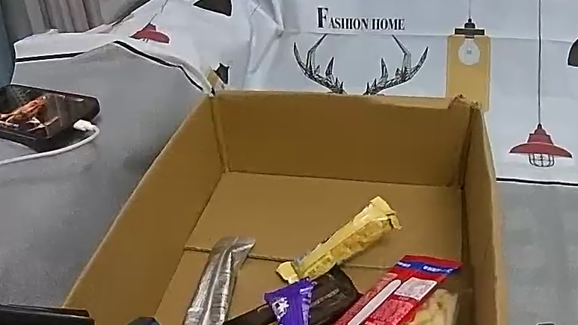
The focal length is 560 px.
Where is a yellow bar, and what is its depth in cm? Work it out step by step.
Location: (351, 242)
Opposite edges: (283, 282), (392, 209)
Size in the image = √((392 − 283)² + (282 − 209)²) = 131 px
Real size ≈ 11.7 cm
Depth = focal length × real size ÷ size in the image = 560 × 11.7 ÷ 131 = 50.0 cm
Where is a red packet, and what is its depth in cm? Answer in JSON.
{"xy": [382, 321], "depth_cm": 41.0}
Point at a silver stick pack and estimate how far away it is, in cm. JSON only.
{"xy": [209, 302], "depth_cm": 46.0}
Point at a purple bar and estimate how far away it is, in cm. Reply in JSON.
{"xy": [295, 323], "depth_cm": 40.2}
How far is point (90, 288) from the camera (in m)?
0.364
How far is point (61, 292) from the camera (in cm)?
39.4
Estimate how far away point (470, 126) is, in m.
0.545
